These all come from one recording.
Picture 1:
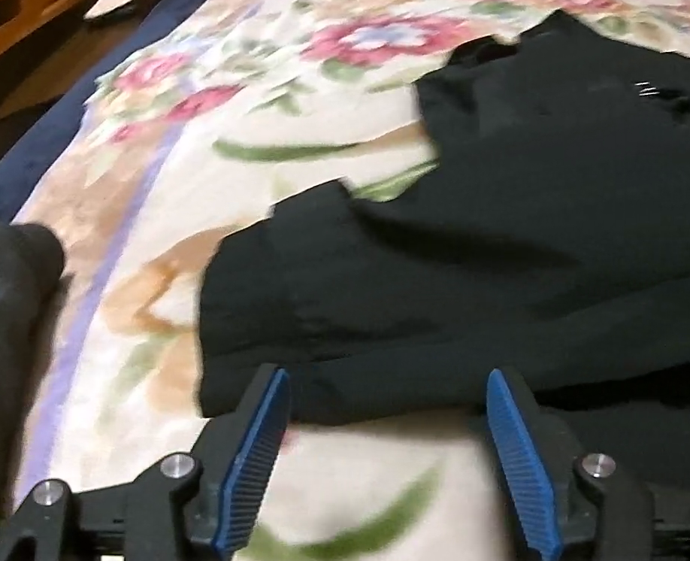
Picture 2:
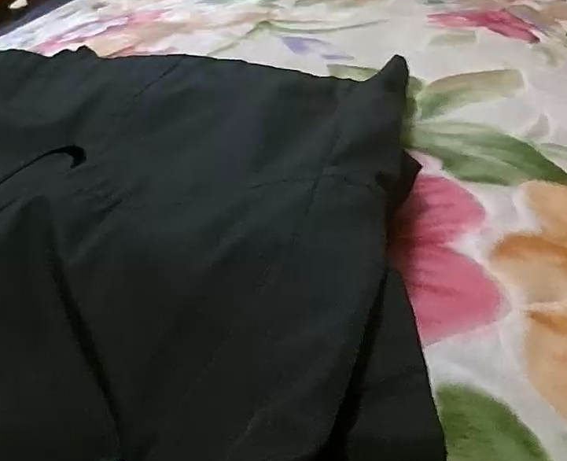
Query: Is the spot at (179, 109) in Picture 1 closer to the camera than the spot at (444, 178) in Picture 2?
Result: no
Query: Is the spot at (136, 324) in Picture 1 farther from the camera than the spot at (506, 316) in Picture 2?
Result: yes
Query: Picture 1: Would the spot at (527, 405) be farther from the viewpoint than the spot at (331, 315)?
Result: no
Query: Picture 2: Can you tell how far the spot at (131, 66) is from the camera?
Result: around 29.9 cm
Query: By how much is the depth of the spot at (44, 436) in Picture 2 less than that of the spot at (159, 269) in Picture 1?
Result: 16.8 cm
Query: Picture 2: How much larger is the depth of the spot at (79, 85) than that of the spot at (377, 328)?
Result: around 16.4 cm
